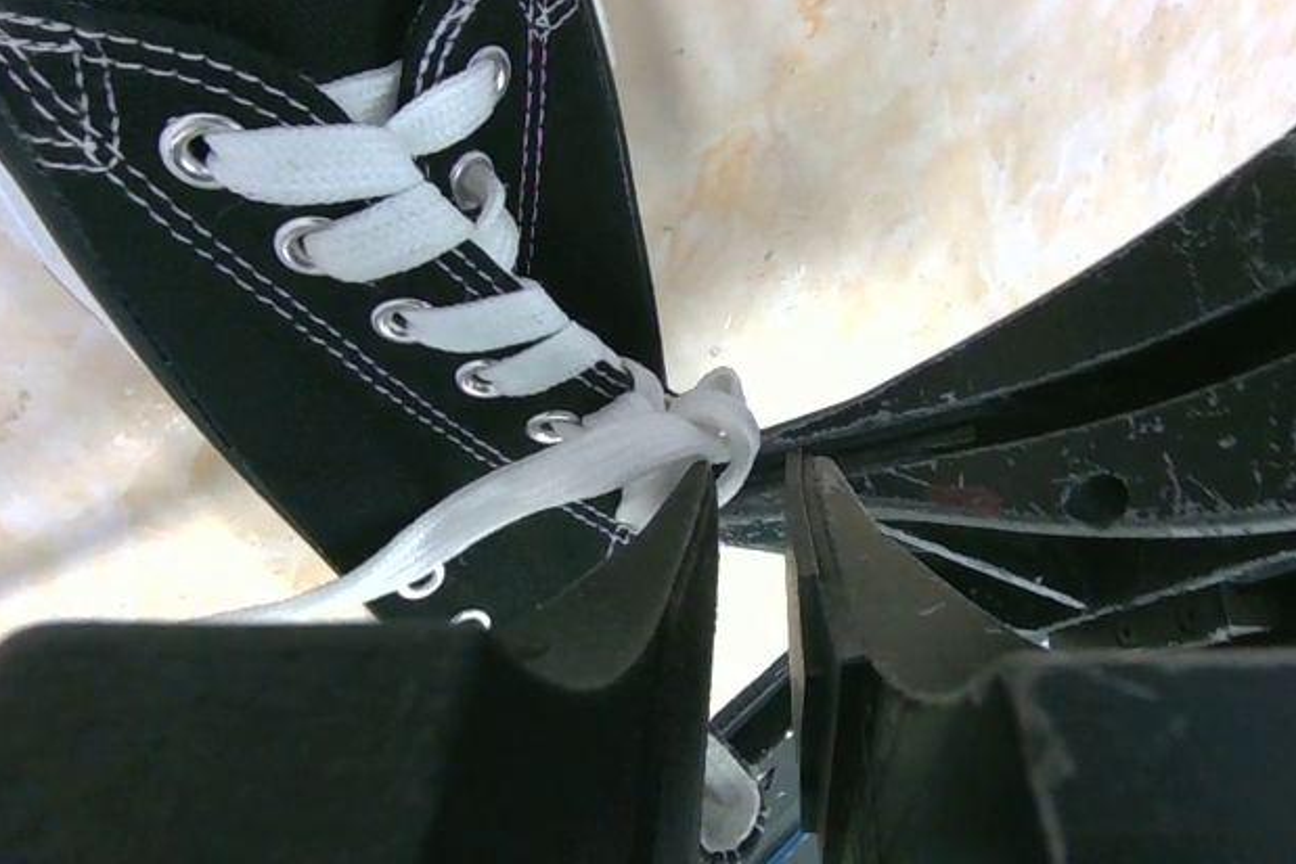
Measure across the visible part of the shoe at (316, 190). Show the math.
True size ≈ 8.2 cm
Edges: (78, 277), (611, 84)
Size in pixels = √((611 - 78)² + (277 - 84)²) = 567 px
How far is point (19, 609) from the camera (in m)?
0.147
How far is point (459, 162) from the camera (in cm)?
13.7
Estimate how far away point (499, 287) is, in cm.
13.1
